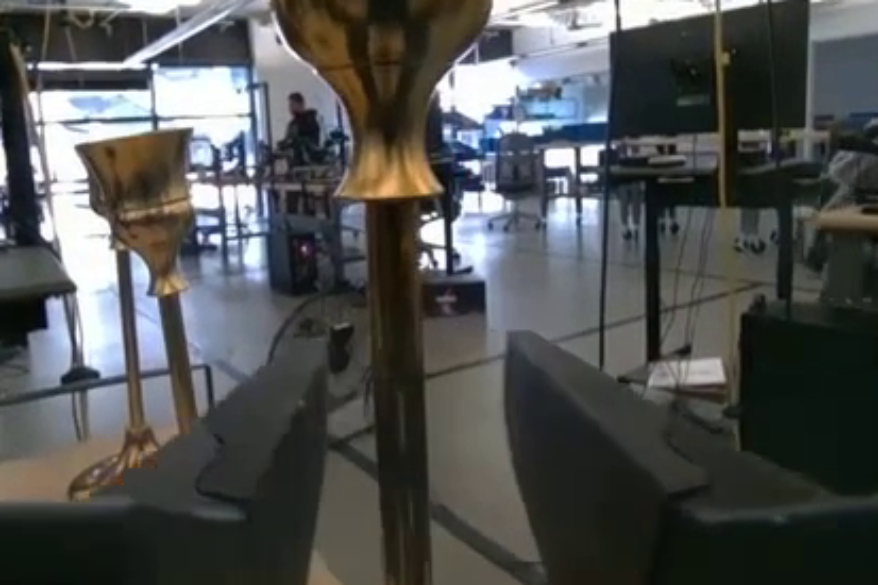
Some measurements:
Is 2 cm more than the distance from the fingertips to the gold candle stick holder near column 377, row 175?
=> No
